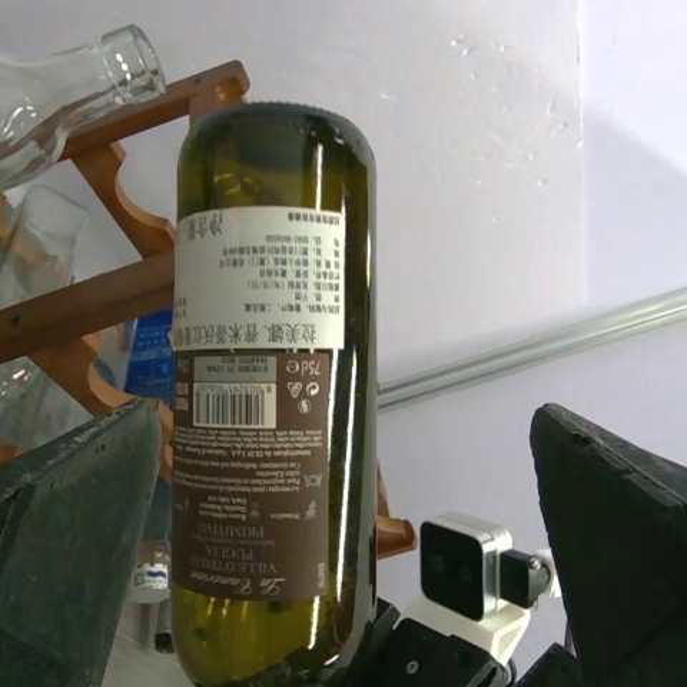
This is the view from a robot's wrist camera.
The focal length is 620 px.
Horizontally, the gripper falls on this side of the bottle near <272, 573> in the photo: right
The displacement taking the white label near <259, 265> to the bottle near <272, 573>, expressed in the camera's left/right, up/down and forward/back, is 0.2 inches right, 3.8 inches down and 0.1 inches back.
